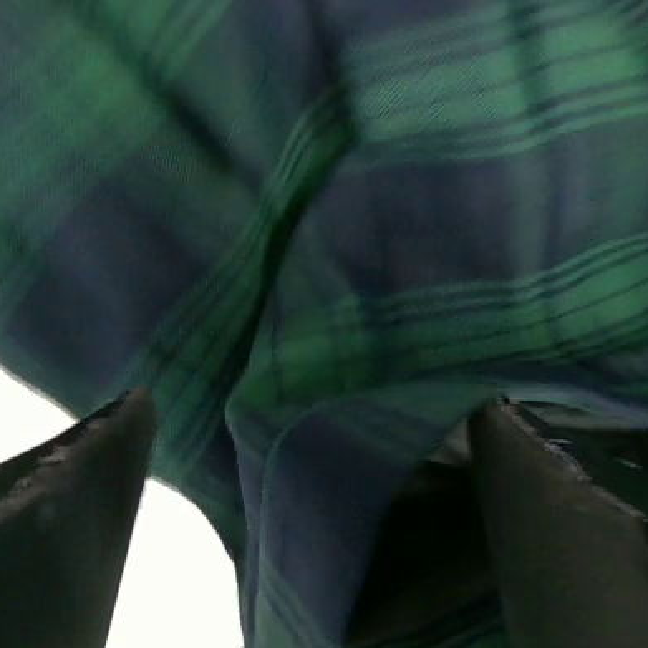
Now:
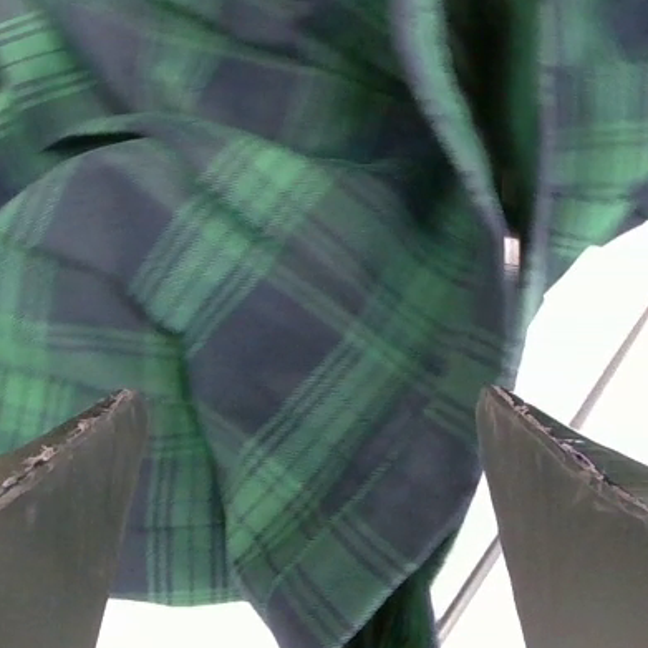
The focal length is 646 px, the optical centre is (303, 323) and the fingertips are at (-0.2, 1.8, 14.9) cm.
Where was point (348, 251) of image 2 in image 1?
[605, 199]
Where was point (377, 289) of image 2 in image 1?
[582, 256]
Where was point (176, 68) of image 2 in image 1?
out of view
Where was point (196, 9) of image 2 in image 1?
out of view
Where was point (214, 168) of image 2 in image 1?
out of view
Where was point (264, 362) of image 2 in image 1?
[416, 234]
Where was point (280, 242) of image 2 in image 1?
[553, 134]
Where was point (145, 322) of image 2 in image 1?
[332, 106]
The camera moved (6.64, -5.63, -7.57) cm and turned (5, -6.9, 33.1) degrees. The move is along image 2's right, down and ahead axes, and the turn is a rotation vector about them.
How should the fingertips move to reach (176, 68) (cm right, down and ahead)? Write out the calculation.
In image 1: out of view, so can't triangulate
Depth: about 29.0 cm
Right of the camera = (x - centre x) * depth / focal length = (176 - 303) * 29.0 / 646 = -5.7 cm
Down from the camera = (y - centre y) * depth / focal length = (68 - 323) * 29.0 / 646 = -11.4 cm
From the fingertips = (right, down, depth) - fingertips = (-5.7, -11.4, 29.0) - (-0.2, 1.8, 14.9) = (-5.5, -13.2, 14.1) cm
Would closing now pinch that exact spot? no
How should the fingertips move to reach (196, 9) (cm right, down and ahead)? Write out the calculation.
In image 1: out of view, so can't triangulate
Depth: about 27.7 cm
Right of the camera = (x - centre x) * depth / focal length = (196 - 303) * 27.7 / 646 = -4.6 cm
Down from the camera = (y - centre y) * depth / focal length = (9 - 323) * 27.7 / 646 = -13.5 cm
From the fingertips = (right, down, depth) - fingertips = (-4.6, -13.5, 27.7) - (-0.2, 1.8, 14.9) = (-4.4, -15.3, 12.8) cm
Would closing now pinch that exact spot? no
